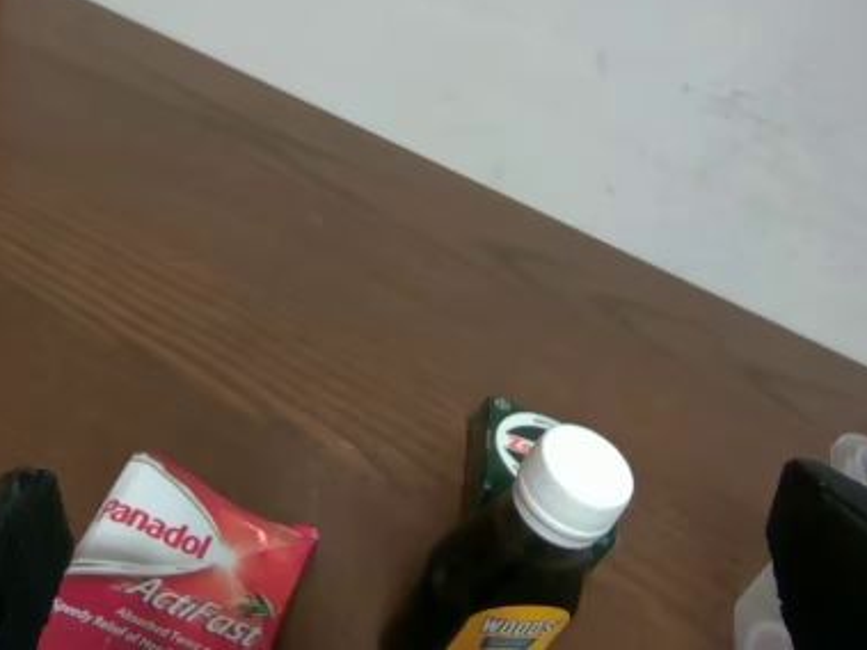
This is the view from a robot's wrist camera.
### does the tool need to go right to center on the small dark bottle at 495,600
yep

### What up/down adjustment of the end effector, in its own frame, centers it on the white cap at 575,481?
7.7 centimetres down

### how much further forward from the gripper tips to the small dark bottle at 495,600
7.8 centimetres

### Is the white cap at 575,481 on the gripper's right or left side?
right

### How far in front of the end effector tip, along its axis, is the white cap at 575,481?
8.3 centimetres

